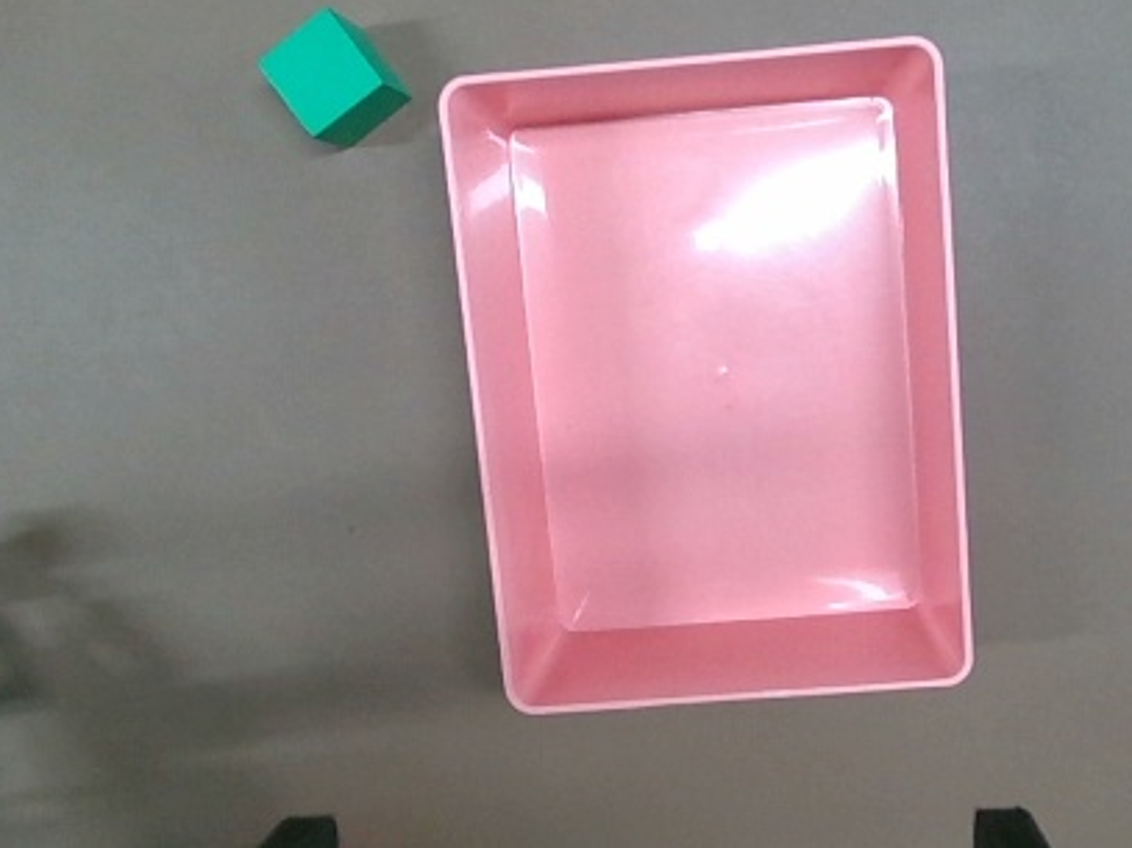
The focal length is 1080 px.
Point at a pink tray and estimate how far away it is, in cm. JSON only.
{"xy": [707, 237], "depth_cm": 61.5}
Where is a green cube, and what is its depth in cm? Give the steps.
Pixel: (329, 76)
Edge pixels: (292, 113), (373, 49)
Size in the image = sqrt((373 - 292)^2 + (113 - 49)^2) = 103 px
Real size ≈ 5.5 cm
Depth = focal length * real size / size in the image = 1080 * 5.5 / 103 = 57.7 cm
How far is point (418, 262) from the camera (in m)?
0.621
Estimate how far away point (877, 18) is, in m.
0.593
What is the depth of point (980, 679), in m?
0.651
